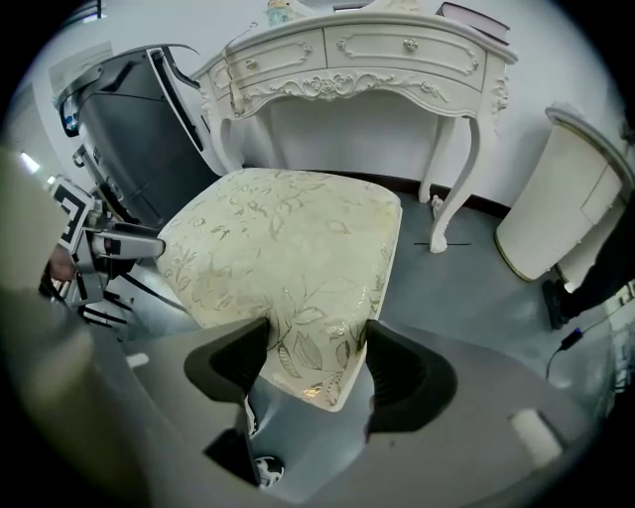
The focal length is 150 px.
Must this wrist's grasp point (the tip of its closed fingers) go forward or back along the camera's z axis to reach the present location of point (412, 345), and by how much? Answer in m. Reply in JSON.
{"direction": "back", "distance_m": 0.056}

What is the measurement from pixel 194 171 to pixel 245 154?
18.79 inches

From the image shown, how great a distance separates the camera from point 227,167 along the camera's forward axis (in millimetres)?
557

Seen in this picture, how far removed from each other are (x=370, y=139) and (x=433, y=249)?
2.099 feet

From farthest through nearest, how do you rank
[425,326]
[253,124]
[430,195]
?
[430,195] > [253,124] > [425,326]

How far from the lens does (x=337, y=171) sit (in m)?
0.88

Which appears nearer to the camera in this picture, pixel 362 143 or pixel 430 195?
pixel 362 143

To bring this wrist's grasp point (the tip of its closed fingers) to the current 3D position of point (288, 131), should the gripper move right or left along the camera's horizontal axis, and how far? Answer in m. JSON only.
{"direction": "left", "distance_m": 0.175}

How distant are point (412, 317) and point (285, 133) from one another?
1.12 metres

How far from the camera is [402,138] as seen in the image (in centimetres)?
61.3

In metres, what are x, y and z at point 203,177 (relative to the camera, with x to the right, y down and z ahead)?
(-0.546, -0.347, 0.568)

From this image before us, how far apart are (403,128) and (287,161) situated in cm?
72.0

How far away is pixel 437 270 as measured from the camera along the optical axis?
54.6cm

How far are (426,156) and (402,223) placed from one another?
41.0cm

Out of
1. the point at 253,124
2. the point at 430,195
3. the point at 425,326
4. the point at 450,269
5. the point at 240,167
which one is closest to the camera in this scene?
the point at 425,326

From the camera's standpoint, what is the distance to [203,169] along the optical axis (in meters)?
0.56

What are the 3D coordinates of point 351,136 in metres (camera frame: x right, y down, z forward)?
(0.175, -0.615, 0.689)

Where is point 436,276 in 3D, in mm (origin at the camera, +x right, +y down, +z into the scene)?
(487, 108, 532)

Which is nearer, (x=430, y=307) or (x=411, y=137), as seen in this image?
(x=430, y=307)

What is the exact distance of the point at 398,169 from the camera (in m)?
0.75

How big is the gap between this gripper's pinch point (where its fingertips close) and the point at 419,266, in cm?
62.9

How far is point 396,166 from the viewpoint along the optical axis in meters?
0.74

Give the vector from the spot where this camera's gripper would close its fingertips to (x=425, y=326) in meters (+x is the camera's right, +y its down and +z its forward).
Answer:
(0.380, 0.217, 0.326)

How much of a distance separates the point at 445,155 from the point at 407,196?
333 mm

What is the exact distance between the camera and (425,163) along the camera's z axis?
26.19 inches

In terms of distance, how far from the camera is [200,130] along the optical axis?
47.1cm

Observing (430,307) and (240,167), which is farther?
(240,167)
